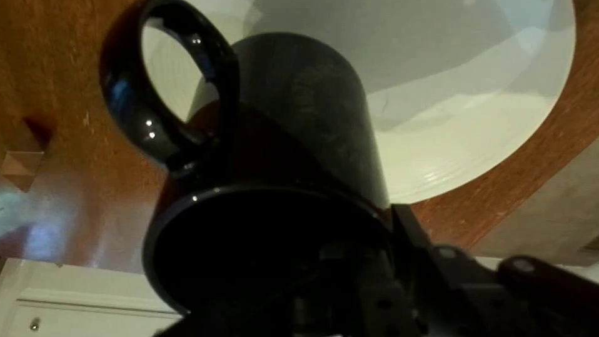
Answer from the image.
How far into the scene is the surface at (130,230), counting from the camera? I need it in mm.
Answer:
Approximately 442 mm.
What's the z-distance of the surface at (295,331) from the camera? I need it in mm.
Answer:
Approximately 121 mm.
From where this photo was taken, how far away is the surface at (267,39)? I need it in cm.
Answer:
Approximately 19.0 cm.
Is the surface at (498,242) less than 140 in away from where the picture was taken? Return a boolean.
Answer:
True
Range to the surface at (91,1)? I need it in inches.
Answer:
Approximately 9.5 in.
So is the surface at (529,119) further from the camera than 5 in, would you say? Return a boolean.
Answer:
True
